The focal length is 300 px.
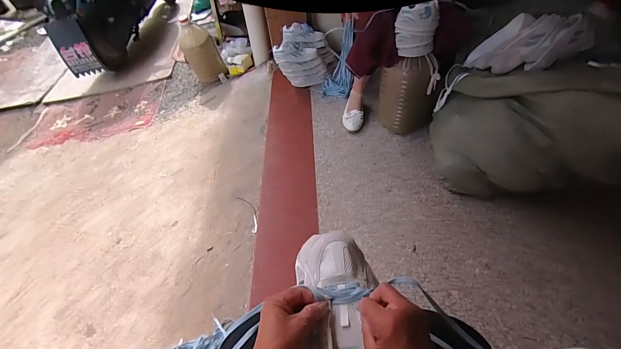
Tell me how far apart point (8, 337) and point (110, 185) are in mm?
613

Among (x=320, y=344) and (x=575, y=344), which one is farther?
(x=575, y=344)

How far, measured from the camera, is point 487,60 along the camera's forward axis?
947mm

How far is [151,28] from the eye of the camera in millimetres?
2142

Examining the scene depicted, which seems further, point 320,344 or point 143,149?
point 143,149

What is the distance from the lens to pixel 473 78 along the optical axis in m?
1.012

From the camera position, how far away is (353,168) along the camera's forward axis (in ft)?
3.840

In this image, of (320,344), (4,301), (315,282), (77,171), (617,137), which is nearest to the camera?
(320,344)

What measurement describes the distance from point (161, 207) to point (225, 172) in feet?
0.938

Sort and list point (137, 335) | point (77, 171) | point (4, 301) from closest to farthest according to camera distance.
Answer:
1. point (137, 335)
2. point (4, 301)
3. point (77, 171)

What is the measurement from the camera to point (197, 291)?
95.1 centimetres

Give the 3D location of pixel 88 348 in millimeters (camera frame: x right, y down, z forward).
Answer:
(-672, 525, 906)

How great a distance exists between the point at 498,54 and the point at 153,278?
1324mm

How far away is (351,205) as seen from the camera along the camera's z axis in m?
1.061

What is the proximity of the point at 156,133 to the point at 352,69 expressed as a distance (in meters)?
1.053

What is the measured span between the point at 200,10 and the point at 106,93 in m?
1.133

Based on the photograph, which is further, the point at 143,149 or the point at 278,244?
the point at 143,149

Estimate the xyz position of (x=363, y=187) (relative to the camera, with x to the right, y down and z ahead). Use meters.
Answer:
(0.195, 0.049, 1.112)

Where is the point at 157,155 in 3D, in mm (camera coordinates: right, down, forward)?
(-727, -88, 1421)

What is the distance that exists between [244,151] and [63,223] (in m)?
0.812

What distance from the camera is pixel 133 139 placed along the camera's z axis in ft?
5.089

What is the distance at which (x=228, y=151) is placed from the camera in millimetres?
1325

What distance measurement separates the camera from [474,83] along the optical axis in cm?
100.1
